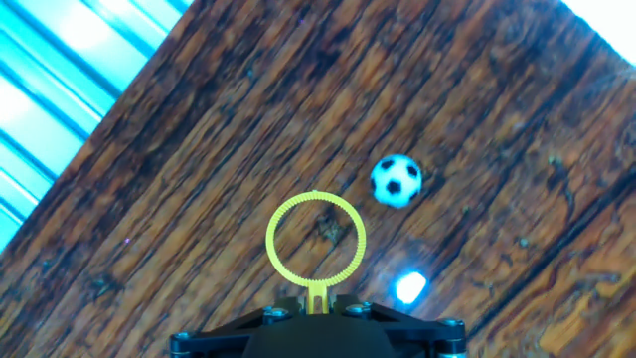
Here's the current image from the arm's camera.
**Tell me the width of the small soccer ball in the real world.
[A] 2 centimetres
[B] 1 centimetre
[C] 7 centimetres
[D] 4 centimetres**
D

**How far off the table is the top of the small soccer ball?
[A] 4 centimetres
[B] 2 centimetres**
A

